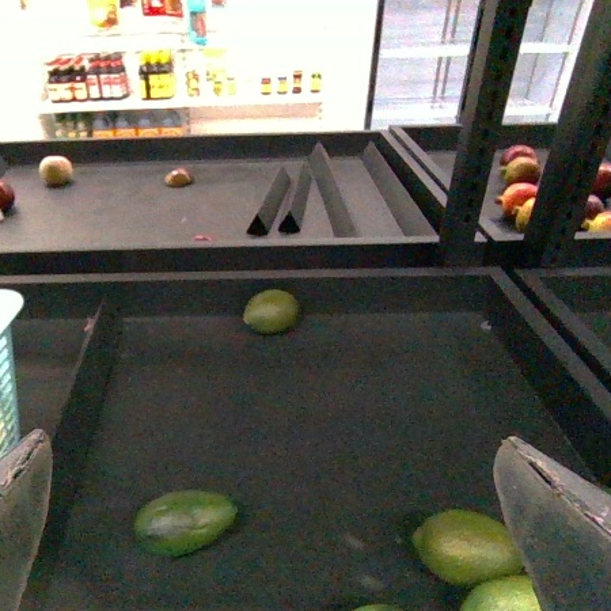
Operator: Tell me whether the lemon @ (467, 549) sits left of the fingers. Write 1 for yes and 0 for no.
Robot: 0
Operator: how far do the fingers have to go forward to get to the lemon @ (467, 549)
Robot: Approximately 9.0 in
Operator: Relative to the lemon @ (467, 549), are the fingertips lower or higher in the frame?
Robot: Higher
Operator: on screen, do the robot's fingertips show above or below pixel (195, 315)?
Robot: Below
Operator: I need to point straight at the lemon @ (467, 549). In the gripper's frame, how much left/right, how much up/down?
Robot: 7.7 in to the right / 12.6 in down
